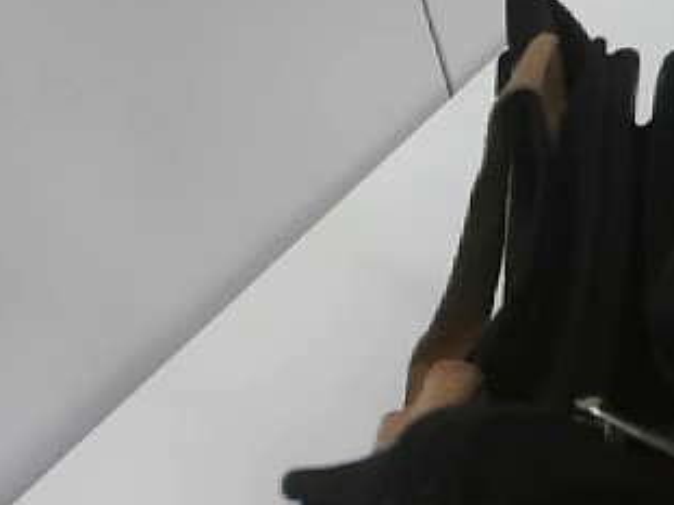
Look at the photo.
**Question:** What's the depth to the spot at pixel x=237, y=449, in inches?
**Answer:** 18.1 in.

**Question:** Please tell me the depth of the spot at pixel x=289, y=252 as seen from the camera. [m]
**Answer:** 0.542 m.

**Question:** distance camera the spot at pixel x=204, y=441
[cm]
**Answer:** 47.0 cm.

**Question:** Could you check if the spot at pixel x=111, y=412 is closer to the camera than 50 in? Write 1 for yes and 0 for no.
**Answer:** 1

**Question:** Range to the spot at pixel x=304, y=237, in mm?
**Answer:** 546 mm.

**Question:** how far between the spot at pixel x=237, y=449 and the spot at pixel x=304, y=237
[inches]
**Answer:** 5.1 in.

